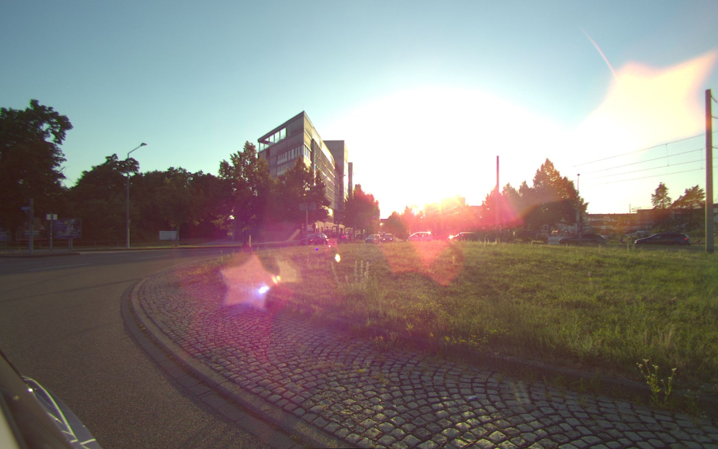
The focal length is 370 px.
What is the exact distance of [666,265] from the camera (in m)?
10.5

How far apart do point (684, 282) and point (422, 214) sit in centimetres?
7270

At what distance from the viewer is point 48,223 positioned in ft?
142

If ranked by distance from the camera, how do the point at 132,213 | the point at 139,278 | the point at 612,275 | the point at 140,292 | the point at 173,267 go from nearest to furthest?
the point at 140,292 < the point at 612,275 < the point at 139,278 < the point at 173,267 < the point at 132,213

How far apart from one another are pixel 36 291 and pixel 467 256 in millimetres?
13538

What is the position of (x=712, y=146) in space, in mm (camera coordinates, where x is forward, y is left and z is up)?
(19534, -18773, 3877)

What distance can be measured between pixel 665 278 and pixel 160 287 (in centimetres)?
1175

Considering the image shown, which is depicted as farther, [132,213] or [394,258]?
[132,213]

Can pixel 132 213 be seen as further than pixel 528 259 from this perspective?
Yes

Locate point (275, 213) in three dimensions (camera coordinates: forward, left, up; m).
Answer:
(48.14, 10.14, 1.20)

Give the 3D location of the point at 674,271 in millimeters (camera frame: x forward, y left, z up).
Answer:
(9231, -7943, -1146)

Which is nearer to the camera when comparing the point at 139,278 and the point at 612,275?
the point at 612,275

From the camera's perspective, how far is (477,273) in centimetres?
972

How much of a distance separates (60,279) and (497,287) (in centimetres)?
1305

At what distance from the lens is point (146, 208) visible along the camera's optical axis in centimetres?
6469

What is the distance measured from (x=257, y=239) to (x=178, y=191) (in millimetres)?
32250

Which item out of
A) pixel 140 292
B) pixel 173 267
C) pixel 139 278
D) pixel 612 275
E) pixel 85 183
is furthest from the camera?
pixel 85 183

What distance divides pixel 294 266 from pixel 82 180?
6478cm

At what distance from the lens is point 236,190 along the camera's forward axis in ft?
150

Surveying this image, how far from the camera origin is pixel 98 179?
2378 inches

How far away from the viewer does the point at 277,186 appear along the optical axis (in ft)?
173

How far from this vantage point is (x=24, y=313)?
673 centimetres

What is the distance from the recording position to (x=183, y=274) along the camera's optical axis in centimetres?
1207
